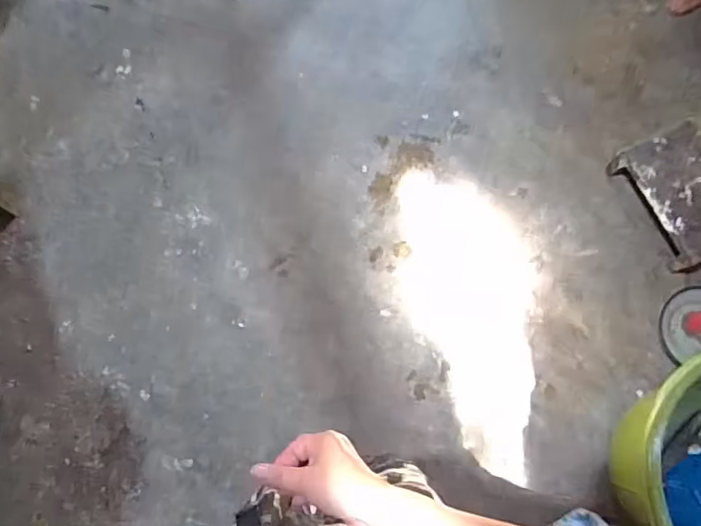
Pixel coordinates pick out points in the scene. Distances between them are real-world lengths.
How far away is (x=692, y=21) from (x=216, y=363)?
1489 millimetres

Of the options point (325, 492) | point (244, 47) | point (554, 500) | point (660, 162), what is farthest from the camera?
point (244, 47)

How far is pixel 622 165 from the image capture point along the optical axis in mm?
1399

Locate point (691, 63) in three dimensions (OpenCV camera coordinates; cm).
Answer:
(88.1, -51.5, 151.8)

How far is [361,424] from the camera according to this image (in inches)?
48.46

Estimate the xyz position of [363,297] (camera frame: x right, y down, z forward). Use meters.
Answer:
(0.028, 0.085, 1.317)

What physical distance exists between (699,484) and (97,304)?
142.0cm

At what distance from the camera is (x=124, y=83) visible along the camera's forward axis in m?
1.454

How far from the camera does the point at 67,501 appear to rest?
3.826 feet

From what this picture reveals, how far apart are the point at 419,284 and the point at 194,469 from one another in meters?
0.682

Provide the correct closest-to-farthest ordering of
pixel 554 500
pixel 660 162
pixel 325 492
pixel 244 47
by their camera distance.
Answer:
pixel 325 492 → pixel 554 500 → pixel 660 162 → pixel 244 47

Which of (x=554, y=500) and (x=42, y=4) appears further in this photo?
(x=42, y=4)

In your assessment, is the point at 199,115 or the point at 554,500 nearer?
the point at 554,500

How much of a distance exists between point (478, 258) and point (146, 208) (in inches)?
33.22

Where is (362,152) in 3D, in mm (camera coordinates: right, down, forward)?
(25, -282, 1432)

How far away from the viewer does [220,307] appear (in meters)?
1.303

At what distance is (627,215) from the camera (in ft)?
4.549

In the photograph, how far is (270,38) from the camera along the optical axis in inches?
59.72

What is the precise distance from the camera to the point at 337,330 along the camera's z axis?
128.5 cm

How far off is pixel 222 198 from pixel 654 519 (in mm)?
1130

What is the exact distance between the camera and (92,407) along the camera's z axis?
1.229m

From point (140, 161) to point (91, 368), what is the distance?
0.539m

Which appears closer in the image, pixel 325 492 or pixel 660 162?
pixel 325 492
